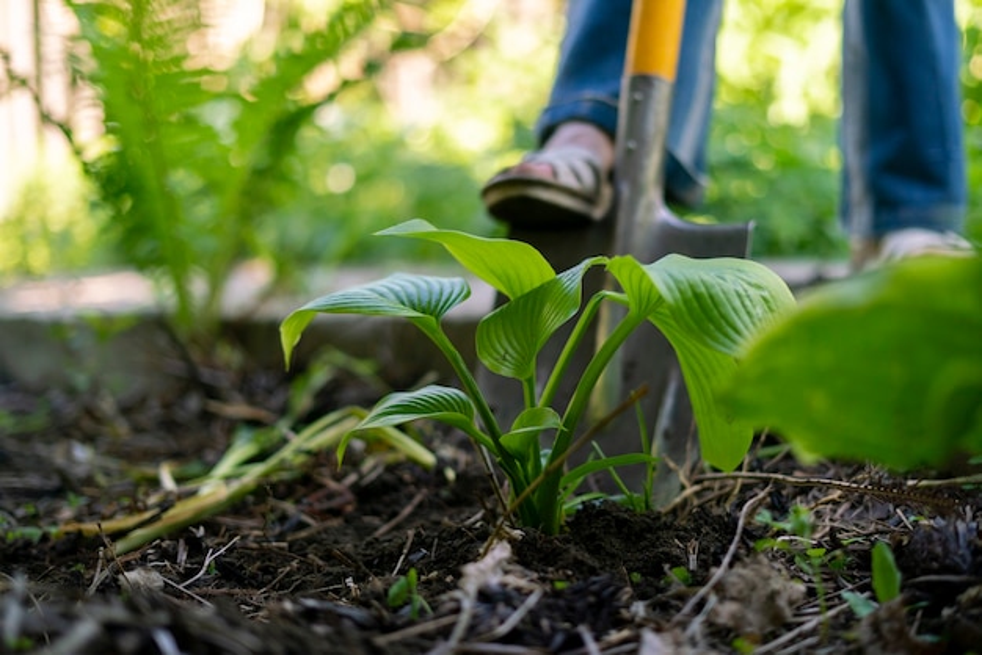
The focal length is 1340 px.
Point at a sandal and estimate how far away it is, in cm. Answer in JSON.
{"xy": [551, 195], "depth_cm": 100.8}
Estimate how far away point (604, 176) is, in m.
1.084
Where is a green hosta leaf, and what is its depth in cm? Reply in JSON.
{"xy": [706, 329], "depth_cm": 64.8}
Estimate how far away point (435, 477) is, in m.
0.990
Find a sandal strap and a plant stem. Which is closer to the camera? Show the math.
Sandal strap: at (571, 168), depth ~ 104.1 cm
Plant stem: at (574, 416), depth ~ 73.0 cm
Comparison: 73.0 < 104.1
Closer to the camera: plant stem
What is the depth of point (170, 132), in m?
1.404
